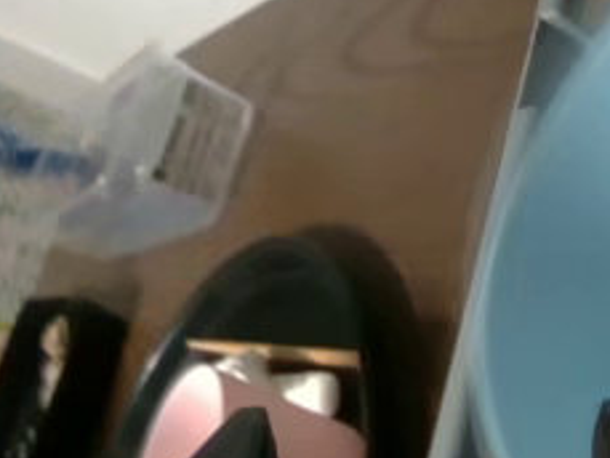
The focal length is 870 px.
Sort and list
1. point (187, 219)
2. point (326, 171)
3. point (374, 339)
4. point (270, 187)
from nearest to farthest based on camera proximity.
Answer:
point (374, 339)
point (326, 171)
point (270, 187)
point (187, 219)

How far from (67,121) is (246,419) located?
116.4 cm

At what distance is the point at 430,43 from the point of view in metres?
0.51

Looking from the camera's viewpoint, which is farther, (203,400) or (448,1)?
(448,1)

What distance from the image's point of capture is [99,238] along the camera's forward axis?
0.82 m

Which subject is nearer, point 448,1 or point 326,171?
point 448,1

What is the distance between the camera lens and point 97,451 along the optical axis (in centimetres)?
75.2

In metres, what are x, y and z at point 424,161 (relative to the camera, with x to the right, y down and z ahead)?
(0.066, -0.038, 0.468)

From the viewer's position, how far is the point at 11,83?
117.6 cm

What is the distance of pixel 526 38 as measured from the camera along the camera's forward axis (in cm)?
42.2

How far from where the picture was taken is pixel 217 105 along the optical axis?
70.1 cm

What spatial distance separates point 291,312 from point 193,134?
8.58 inches

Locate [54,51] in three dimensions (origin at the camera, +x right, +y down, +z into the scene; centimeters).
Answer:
(-32.3, -23.5, 117.8)

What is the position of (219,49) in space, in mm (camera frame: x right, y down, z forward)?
(-84, -186, 897)

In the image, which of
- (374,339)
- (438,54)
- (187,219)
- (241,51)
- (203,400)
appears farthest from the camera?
(241,51)

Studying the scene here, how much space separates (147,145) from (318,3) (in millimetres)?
176

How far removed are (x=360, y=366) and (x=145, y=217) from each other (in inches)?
14.83

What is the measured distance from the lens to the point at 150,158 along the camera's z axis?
2.208 ft

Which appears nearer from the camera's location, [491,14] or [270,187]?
[491,14]

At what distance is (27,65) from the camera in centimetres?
118.5

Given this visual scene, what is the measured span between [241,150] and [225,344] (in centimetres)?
18.8

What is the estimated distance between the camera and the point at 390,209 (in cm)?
48.1

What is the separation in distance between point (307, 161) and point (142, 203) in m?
0.17
